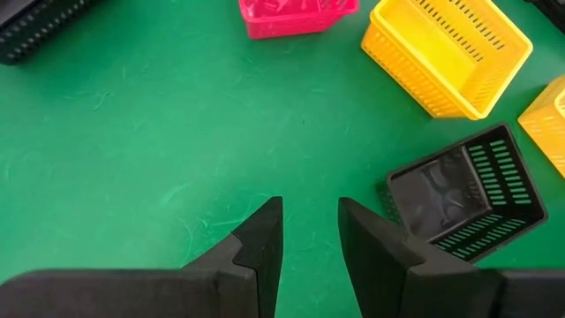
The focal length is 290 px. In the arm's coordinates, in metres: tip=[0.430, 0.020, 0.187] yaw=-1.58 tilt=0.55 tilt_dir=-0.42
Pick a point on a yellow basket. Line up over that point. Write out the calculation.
Yellow basket: pixel (446, 53)
Going straight down, the gripper lands at: (251, 208)
Gap right in the image ≈ 0.236 m
Gap up in the image ≈ 0.189 m
Image right, in the arm's axes = (cos(yaw), sin(yaw)) = (cos(-1.58), sin(-1.58)) = (-0.009, -1.000)
Image up, in the arm's axes = (-sin(yaw), cos(yaw)) = (1.000, -0.009)
Move = gap right · image right + gap up · image up = 0.236 · (-0.009, -1.000) + 0.189 · (1.000, -0.009) = (0.187, -0.238) m
Goal = tip + move = (0.430, 0.020) + (0.187, -0.238) = (0.617, -0.218) m
Length of the move = √(0.187² + (-0.238)²) = 0.303 m
Lined up before moving (within 0.02 m)? 0.303 ≥ 0.02, so no
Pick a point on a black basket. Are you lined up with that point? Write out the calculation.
Black basket: pixel (463, 190)
Going straight down, the gripper lands at: (251, 208)
Gap right in the image ≈ 0.255 m
Gap up in the image ≈ 0.020 m
Image right, in the arm's axes = (cos(yaw), sin(yaw)) = (cos(-1.58), sin(-1.58)) = (-0.009, -1.000)
Image up, in the arm's axes = (-sin(yaw), cos(yaw)) = (1.000, -0.009)
Move = gap right · image right + gap up · image up = 0.255 · (-0.009, -1.000) + 0.020 · (1.000, -0.009) = (0.018, -0.255) m
Goal = tip + move = (0.430, 0.020) + (0.018, -0.255) = (0.448, -0.235) m
Length of the move = √(0.018² + (-0.255)²) = 0.256 m
Lined up (within 0.02 m)? 0.256 ≥ 0.02, so no
